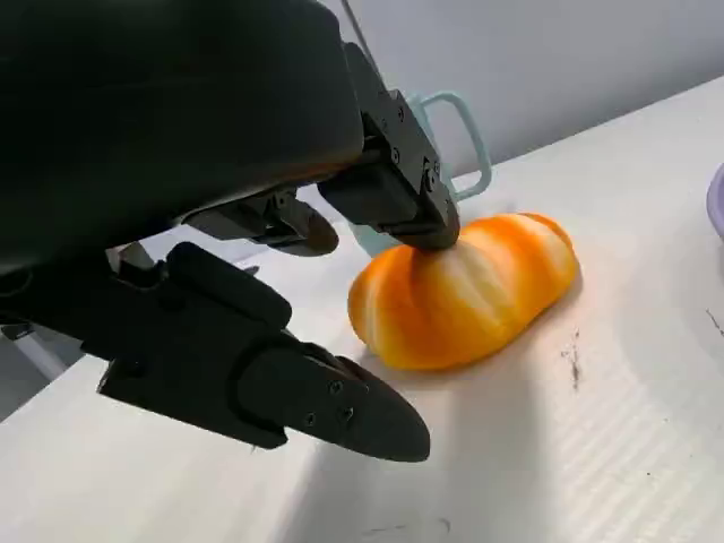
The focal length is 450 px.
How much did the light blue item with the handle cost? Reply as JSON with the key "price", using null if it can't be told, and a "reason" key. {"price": null, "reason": "The photo does not show what the item cost."}
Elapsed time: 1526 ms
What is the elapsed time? The elapsed time is 1526 ms.
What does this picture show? A black robotic gripper is reaching over a white surface toward an orange-and-white bread-shaped object, with a light blue handled item behind it.
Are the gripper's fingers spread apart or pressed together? The gripper's fingers are spread apart.
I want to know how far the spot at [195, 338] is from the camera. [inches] 3 inches
